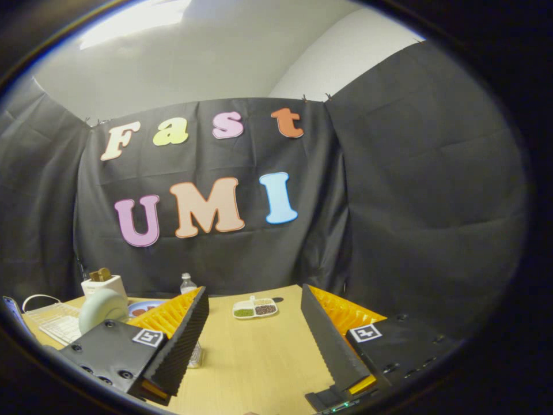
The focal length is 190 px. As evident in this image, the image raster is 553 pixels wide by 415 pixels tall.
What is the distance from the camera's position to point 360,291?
835mm

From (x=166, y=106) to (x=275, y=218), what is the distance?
1.17m

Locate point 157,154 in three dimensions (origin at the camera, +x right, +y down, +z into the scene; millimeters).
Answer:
(-671, -359, 890)

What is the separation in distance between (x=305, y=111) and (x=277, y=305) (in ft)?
4.22

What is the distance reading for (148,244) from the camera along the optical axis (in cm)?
80.5

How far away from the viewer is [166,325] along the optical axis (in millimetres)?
76

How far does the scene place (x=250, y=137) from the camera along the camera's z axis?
1.04 metres

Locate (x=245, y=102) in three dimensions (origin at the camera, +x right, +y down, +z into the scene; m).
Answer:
(-0.194, -0.836, 1.102)

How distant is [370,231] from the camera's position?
85.3cm

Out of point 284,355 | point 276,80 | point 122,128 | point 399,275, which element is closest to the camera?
point 284,355

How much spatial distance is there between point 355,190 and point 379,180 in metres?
0.17

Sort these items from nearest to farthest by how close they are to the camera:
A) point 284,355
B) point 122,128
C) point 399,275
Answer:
point 284,355 → point 399,275 → point 122,128

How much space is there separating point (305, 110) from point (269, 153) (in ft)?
1.60

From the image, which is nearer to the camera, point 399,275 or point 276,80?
point 399,275

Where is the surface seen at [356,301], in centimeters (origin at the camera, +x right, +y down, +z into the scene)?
(45.0, 56.7, 83.5)

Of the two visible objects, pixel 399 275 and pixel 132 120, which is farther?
pixel 132 120

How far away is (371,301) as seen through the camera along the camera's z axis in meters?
0.75

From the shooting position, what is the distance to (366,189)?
0.90 m

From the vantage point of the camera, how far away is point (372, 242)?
828 mm

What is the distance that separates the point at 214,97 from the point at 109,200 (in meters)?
2.35

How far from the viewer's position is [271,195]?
0.97m

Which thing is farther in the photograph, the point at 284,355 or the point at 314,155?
the point at 314,155

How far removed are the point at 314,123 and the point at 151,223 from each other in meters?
1.20
